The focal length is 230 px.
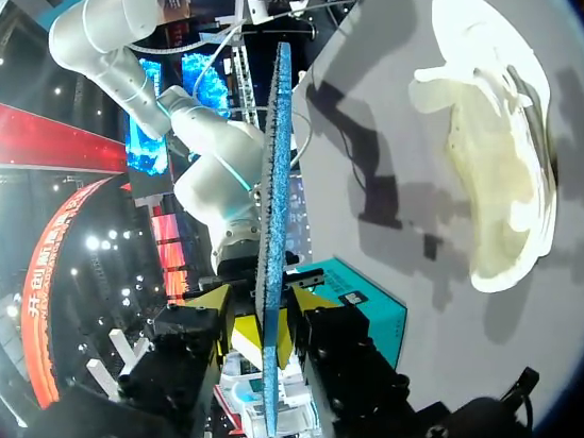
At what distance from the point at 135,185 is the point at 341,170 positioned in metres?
2.483

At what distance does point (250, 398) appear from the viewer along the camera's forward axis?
16.739 feet

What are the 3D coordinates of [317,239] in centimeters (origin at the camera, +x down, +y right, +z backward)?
(8.2, 10.1, -88.7)

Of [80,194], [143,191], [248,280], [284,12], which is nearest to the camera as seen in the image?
[248,280]

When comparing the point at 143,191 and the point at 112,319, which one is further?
the point at 112,319

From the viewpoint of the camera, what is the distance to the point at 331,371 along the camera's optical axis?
0.194 feet

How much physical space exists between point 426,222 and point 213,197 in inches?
12.84

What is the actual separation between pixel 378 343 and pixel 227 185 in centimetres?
40.6

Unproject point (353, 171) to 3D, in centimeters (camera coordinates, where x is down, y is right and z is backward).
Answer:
(-11.1, 14.8, -51.4)

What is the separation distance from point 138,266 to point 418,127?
693.8 centimetres

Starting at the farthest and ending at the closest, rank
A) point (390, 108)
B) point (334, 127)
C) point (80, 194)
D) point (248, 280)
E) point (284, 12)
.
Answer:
point (80, 194)
point (284, 12)
point (334, 127)
point (390, 108)
point (248, 280)

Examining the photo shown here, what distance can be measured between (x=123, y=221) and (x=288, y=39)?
5.796 metres

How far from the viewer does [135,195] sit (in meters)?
2.148

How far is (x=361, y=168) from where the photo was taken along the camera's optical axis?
0.480m

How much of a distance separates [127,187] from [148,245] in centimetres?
188.7

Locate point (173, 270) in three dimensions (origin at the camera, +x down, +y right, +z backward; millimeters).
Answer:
(1541, -3363, -5747)

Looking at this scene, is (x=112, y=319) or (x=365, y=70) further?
(x=112, y=319)

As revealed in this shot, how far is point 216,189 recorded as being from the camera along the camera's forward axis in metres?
0.295

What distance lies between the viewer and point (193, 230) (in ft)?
19.339

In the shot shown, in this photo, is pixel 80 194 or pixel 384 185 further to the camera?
pixel 80 194

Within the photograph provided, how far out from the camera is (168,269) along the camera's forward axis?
18.687ft

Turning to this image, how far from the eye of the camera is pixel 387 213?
417 mm

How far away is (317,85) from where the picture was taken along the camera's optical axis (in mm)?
569
